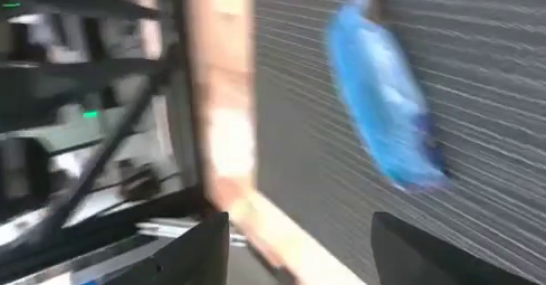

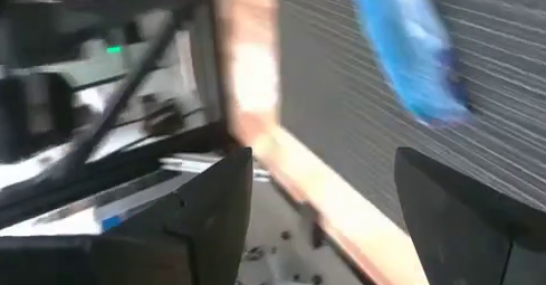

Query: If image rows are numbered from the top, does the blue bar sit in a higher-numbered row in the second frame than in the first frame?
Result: no
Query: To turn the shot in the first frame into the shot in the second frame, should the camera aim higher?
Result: no
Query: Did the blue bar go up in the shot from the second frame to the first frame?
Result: no
